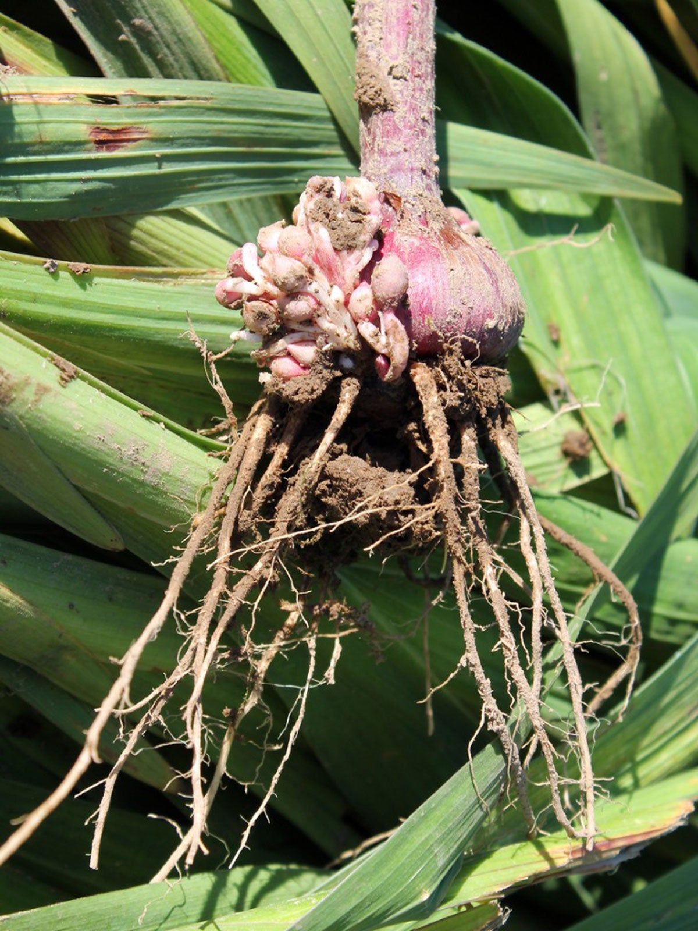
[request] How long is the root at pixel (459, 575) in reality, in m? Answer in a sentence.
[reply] The estimated length of the root at pixel (459, 575) is 0.113 m.
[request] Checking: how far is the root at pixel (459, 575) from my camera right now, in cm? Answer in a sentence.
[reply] The range from the camera to the root at pixel (459, 575) is 29.7 cm.
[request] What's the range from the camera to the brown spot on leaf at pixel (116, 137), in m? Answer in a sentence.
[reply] The brown spot on leaf at pixel (116, 137) lies at roughly 0.310 m from the camera.
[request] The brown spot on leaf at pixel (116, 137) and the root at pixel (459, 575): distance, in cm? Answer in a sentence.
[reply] The distance separating the brown spot on leaf at pixel (116, 137) and the root at pixel (459, 575) is roughly 13.7 cm.
